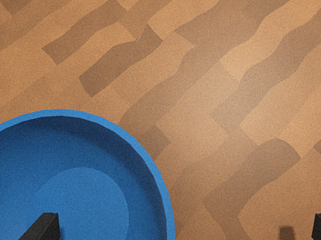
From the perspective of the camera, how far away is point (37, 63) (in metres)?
0.146

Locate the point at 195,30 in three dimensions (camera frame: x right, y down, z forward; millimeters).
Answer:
(22, -55, 143)

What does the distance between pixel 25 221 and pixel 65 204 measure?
22 mm

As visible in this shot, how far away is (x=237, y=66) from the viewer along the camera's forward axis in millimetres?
136

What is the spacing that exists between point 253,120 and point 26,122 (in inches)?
4.41

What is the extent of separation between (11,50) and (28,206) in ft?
0.315

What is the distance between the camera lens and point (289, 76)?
0.432 ft

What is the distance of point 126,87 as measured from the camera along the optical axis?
0.453 ft

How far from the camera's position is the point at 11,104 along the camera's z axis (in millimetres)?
142

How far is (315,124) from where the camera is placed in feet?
0.409

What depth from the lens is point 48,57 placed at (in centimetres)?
14.7

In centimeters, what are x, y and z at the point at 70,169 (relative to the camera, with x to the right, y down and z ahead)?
(-4.7, 2.6, 12.6)

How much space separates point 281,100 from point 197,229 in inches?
3.28

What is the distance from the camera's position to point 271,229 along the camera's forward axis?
115 mm

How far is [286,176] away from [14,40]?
18.0cm

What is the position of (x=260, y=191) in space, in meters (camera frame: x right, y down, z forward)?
(0.052, 0.037, 0.120)

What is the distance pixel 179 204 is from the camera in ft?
0.399
